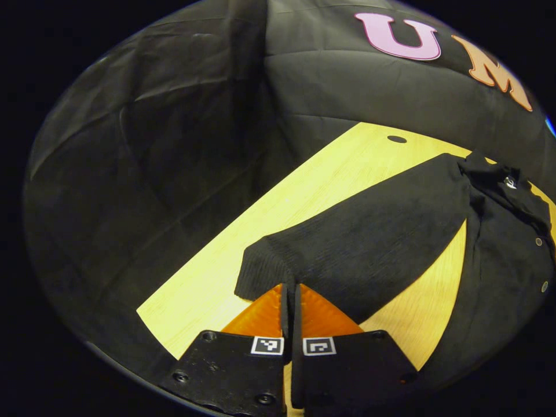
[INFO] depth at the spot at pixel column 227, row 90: 466 mm
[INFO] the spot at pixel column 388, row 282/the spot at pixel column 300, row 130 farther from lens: the spot at pixel column 300, row 130
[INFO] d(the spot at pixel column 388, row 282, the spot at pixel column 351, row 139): 382 mm
